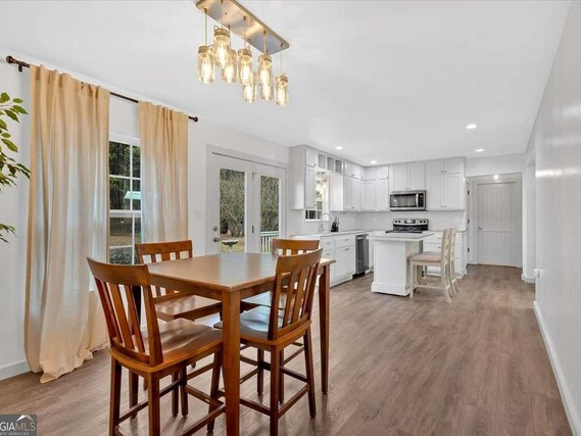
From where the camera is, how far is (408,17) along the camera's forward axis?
1830mm

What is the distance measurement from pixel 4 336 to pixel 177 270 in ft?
5.48

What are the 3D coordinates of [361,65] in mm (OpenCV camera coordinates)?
(568, -1206, 2404)

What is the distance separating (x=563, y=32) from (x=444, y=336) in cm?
260

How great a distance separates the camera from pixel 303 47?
2.16 metres

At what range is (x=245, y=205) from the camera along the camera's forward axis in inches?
170

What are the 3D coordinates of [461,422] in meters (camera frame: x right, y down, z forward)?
(0.99, 1.18, 1.74)

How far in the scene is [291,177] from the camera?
514 centimetres

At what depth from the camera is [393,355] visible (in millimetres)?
2592

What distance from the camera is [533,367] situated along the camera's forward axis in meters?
2.35

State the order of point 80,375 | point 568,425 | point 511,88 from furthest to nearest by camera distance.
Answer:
point 511,88, point 80,375, point 568,425

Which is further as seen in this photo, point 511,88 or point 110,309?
point 511,88

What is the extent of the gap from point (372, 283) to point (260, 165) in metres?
2.68

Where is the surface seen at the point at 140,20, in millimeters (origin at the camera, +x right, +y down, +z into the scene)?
(-930, -1224, 1920)

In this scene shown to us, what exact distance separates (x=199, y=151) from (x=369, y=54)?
2249 mm

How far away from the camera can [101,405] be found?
197 centimetres

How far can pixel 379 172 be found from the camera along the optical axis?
7.05m

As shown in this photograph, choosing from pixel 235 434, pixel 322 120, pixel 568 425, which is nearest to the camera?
pixel 235 434

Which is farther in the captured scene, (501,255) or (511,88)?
(501,255)

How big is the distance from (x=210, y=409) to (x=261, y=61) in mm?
1997

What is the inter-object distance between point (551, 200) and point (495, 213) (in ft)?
17.5

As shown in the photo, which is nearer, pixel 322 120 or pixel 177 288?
pixel 177 288

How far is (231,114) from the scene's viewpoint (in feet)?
11.9
